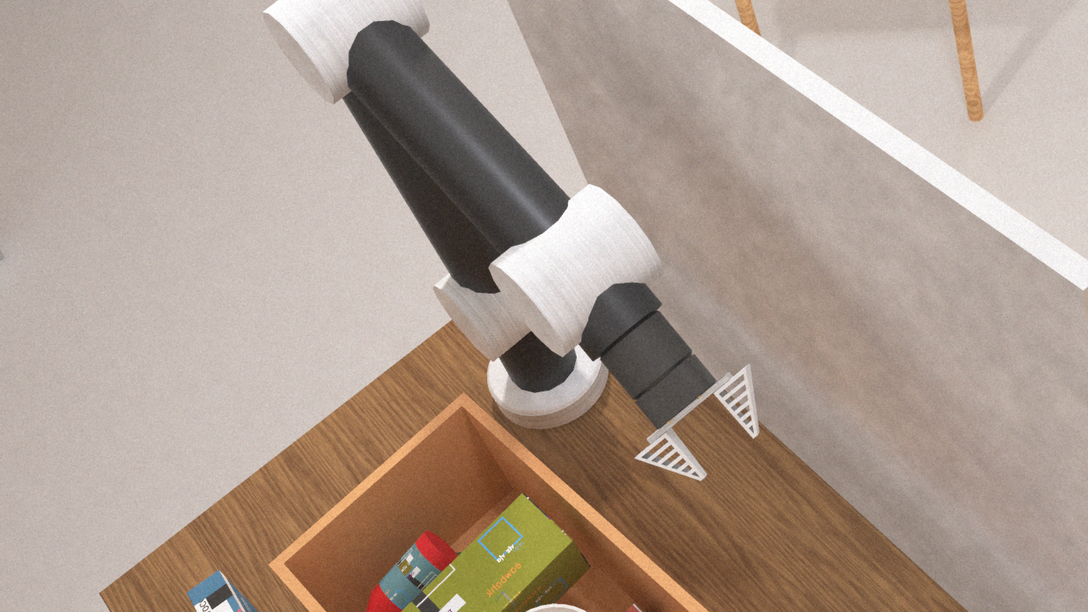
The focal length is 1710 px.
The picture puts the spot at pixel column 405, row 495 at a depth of 1.75 meters.
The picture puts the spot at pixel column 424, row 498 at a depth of 1.77 meters.
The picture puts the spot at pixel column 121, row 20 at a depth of 4.20 meters.
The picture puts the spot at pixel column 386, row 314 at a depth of 3.35 meters.
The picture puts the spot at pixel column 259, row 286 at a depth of 3.50 meters.
